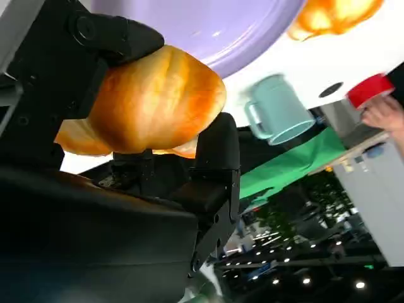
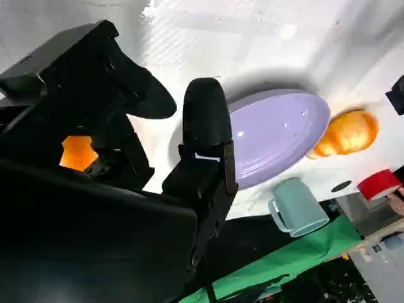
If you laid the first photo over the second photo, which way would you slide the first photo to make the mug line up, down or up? Down.
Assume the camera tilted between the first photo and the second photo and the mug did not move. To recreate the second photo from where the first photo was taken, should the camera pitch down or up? Up.
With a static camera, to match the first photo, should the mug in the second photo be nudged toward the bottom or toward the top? Toward the top.
